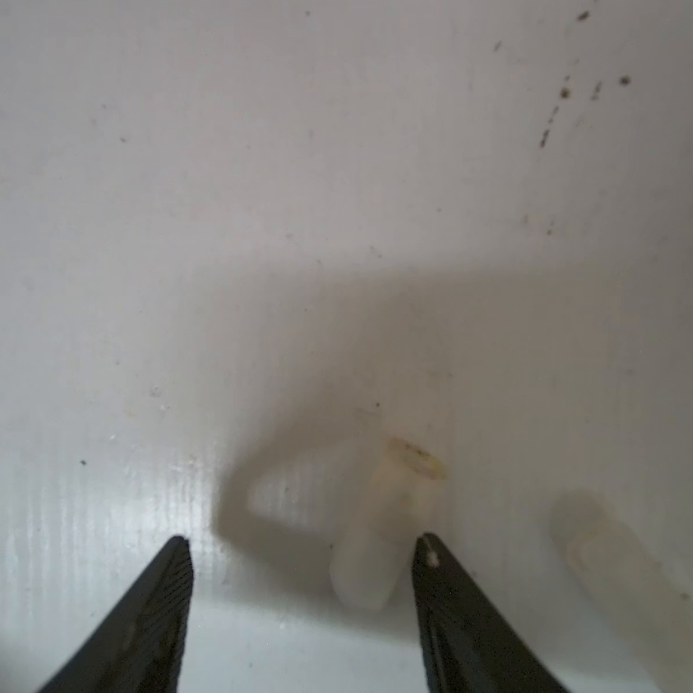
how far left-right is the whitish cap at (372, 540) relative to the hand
Right: 0.020 m.

